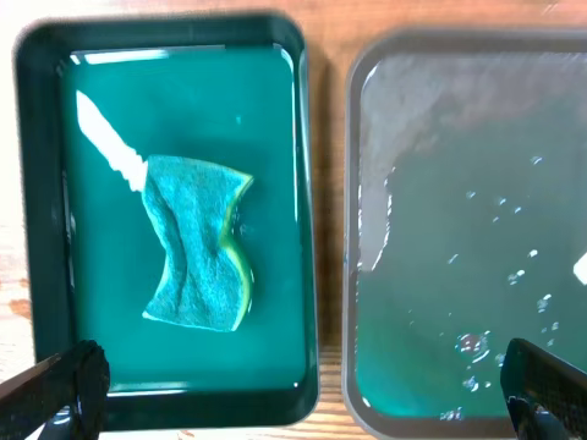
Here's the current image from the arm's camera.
Can you tell me the distance from the gripper's fingers to the green sponge at (195, 188) (meters)? Leave out the unit.
Answer:
0.187
Along the gripper frame's vertical axis, how far is the tray at (197, 378) from where the gripper points (meters)?
Answer:
down: 0.164
For the next grasp on the tray at (197, 378), shift left or shift right?
Answer:
left
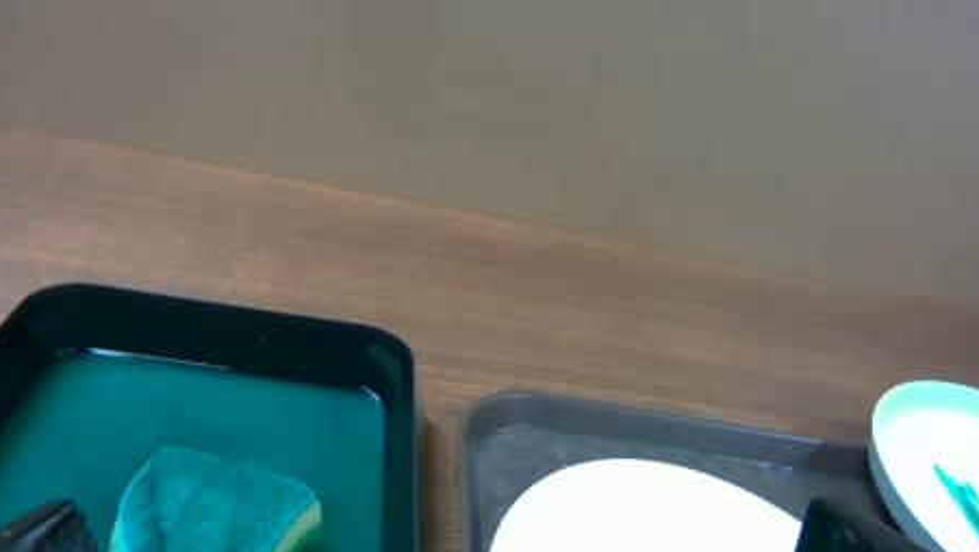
Can you tell me the distance from the gripper's fingers to the smaller dark tray at (535, 431) (meters)? Leave out the unit.
Answer:
0.295
For the next grasp on the green sponge, shift left or shift right?
Answer:
left
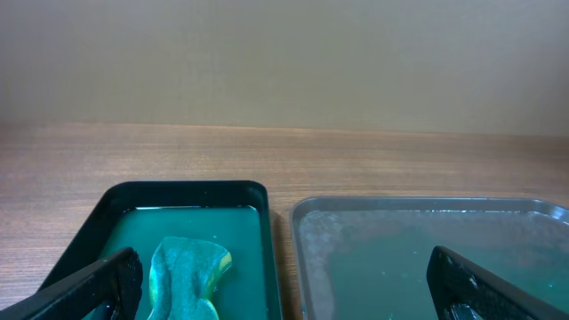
Can you tell me the distance from the gripper's fingers to the green sponge (meters)? Leave out the unit.
Answer:
0.194
For the next grasp on the tray at (366, 238), shift left or shift right?
Answer:
right
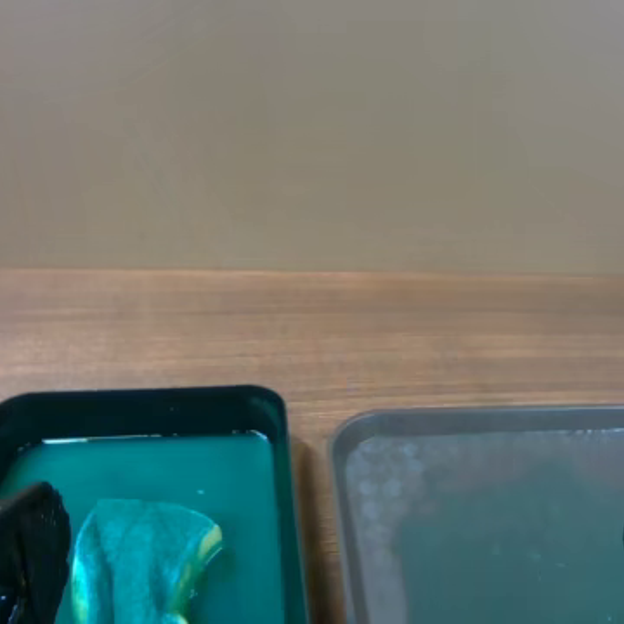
Can you tell me the distance from the gripper's fingers to the tray at (482, 493) (meters)? Leave out the unit.
Answer:
0.302
For the next grasp on the green sponge, shift left or shift right?
Answer:
left
